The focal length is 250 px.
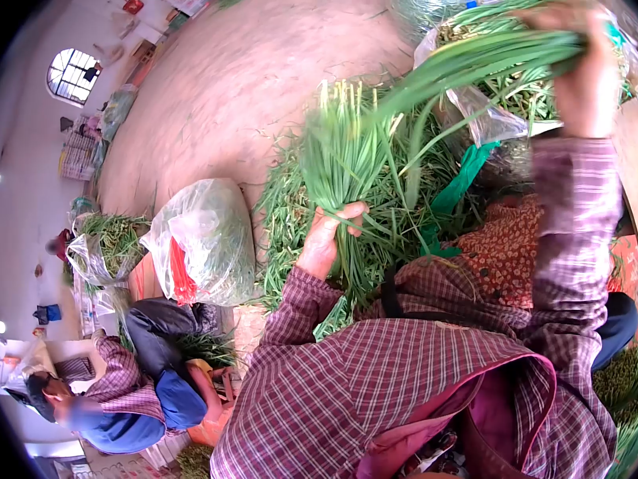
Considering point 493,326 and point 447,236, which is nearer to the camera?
point 493,326

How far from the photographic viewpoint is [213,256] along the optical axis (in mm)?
719

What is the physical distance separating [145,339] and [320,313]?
2.538 feet

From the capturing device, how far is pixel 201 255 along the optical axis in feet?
2.272

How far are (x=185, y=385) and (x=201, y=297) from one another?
0.364 m

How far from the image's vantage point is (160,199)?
1.554 metres

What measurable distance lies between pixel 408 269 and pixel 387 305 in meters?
0.076

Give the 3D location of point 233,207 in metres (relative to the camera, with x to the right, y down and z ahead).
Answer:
(-0.310, -0.113, 0.847)

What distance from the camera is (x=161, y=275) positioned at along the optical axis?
81.0 cm

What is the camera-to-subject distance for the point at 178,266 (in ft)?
2.477

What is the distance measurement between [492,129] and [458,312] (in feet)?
1.090

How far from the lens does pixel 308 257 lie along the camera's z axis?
38.0 cm

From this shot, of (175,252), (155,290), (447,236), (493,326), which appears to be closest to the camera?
(493,326)

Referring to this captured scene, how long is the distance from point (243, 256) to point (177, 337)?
22.96 inches

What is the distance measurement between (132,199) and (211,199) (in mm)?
1878

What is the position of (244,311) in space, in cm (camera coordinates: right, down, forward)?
(-33.3, 32.0, 102.7)

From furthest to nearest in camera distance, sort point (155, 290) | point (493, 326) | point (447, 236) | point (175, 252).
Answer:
point (155, 290), point (175, 252), point (447, 236), point (493, 326)

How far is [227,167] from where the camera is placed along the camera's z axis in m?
1.223

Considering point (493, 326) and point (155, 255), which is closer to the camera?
point (493, 326)

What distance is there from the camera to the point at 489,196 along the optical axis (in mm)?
619

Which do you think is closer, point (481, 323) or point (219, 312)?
point (481, 323)

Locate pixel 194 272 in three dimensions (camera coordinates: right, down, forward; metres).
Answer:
(-0.403, 0.104, 0.713)

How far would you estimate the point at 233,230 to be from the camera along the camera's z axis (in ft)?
2.665
